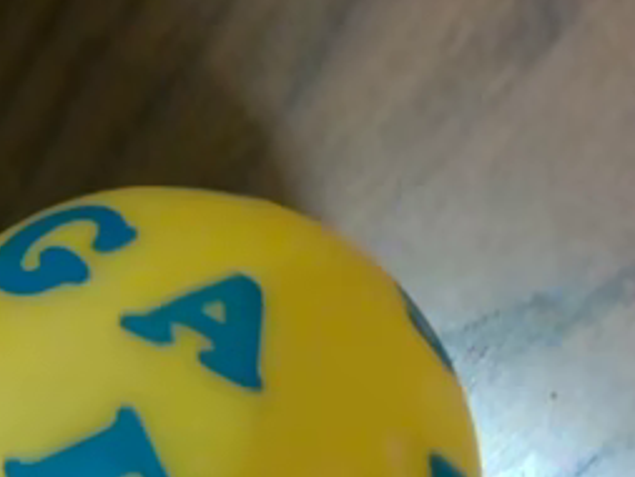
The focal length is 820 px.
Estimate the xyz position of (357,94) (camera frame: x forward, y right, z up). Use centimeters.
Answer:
(11.7, 0.5, 2.0)

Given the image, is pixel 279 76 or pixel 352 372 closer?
pixel 352 372

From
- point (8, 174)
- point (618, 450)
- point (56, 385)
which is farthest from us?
point (618, 450)

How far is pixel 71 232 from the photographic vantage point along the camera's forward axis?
7.4 centimetres

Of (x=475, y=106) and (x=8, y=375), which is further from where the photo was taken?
(x=475, y=106)

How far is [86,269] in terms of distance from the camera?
7.1 cm

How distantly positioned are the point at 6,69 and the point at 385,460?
0.073m

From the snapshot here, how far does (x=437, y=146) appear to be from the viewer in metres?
0.121

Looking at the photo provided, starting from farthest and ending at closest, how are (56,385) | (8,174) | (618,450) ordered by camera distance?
(618,450) → (8,174) → (56,385)

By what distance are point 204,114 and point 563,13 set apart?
0.163 ft

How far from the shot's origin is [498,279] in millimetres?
128

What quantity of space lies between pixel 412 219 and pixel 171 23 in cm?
4.4

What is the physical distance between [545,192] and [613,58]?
0.064 feet

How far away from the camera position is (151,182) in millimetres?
114

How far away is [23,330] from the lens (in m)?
0.067

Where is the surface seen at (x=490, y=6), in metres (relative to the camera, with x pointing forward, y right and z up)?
(0.118, 0.022, 0.031)

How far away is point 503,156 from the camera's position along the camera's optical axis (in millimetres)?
123

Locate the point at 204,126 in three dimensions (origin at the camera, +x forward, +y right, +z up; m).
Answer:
(0.114, -0.016, 0.015)

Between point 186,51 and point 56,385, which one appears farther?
point 186,51

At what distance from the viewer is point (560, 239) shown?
128mm

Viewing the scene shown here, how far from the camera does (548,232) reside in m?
0.127

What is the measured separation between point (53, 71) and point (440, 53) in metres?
0.052

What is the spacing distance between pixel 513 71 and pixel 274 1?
1.34 inches
